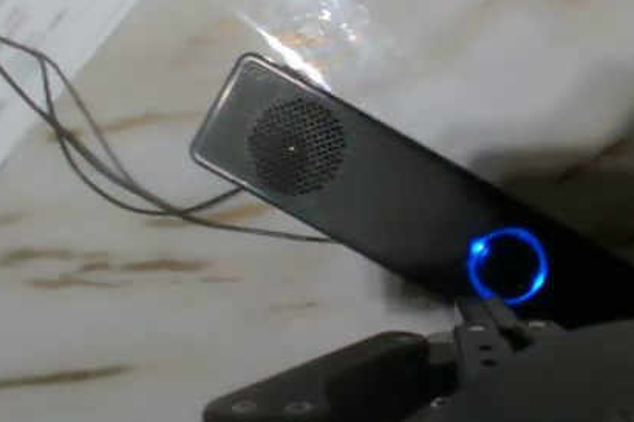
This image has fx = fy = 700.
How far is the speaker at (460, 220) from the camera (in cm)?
33.8
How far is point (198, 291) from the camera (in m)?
0.394
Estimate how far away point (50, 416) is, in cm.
40.5
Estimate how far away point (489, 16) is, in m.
0.374
